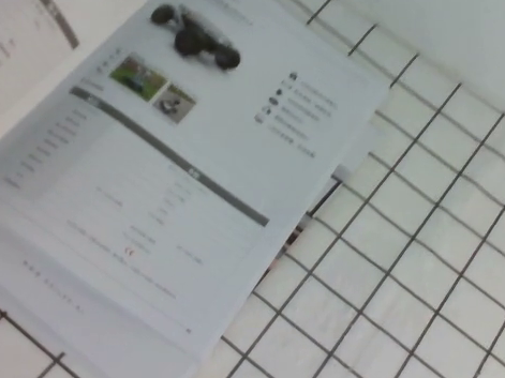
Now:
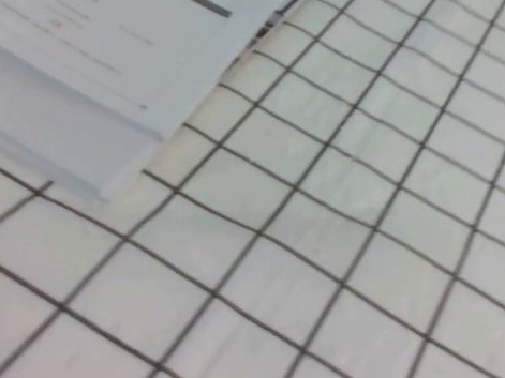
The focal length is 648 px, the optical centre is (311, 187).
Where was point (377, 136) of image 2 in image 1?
[375, 343]
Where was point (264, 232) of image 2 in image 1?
out of view
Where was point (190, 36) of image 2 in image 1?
[232, 250]
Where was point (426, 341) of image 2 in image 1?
out of view
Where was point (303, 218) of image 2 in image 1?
out of view
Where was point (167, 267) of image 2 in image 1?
out of view
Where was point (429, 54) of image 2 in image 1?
[437, 247]
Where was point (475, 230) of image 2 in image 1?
out of view
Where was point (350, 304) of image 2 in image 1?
out of view
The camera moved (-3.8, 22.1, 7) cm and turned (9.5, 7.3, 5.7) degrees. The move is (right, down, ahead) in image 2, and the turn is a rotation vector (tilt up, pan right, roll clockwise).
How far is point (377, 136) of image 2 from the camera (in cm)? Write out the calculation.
Match in image 1: (375, 343)
Lens distortion: small
With the camera's turn undone = (375, 343) rotated by (-9.5, -7.3, -5.7) degrees = (315, 458)
Parallax in y = 458 − 136 = 322 px
Pixels from centre = 458 − 187 = 271 px
Depth = (focal length × move down − pixels from centre × move ahead) ÷ parallax = (648 × 22.1 − 271 × 7) ÷ 322 = (14320.8 − 1897) ÷ 322 = 12423.8 ÷ 322 = 38.6 cm
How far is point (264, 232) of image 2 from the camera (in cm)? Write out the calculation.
Match in image 1: out of view, so can't triangulate
Depth by eye ≈ 32.1 cm
